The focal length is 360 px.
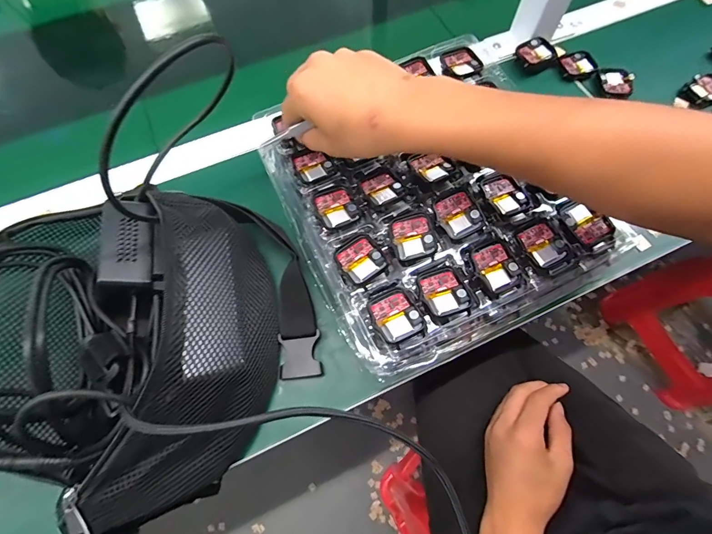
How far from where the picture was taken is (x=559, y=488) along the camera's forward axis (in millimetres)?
341

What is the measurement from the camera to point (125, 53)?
0.968 metres

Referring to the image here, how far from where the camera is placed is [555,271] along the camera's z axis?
31.5cm

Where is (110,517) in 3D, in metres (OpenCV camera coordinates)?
(-0.175, 0.179, 0.255)

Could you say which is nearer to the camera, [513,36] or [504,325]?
[504,325]

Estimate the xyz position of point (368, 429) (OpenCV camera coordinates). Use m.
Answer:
(0.036, 0.480, 1.057)

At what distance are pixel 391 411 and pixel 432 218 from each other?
0.801 m

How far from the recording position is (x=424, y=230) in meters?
0.312

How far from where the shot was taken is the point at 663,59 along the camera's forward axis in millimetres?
459

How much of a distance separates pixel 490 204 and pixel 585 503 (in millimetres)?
324

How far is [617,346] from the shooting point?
3.498 ft

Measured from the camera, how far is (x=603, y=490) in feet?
1.233

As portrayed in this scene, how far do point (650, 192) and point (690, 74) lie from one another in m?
0.370

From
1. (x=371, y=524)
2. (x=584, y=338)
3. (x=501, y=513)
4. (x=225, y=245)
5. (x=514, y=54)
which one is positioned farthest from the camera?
(x=584, y=338)

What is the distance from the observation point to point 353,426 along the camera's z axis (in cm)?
103.7

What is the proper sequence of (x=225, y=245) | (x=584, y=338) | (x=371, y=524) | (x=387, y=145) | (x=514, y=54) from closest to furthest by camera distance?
(x=387, y=145)
(x=225, y=245)
(x=514, y=54)
(x=371, y=524)
(x=584, y=338)

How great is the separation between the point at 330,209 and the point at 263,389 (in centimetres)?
16.7

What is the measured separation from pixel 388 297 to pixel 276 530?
34.18 inches

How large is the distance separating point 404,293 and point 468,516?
263 mm

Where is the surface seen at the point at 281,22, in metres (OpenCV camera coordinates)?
(-0.158, -0.517, 0.757)

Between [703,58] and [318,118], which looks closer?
[318,118]

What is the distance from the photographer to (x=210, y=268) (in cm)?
28.9
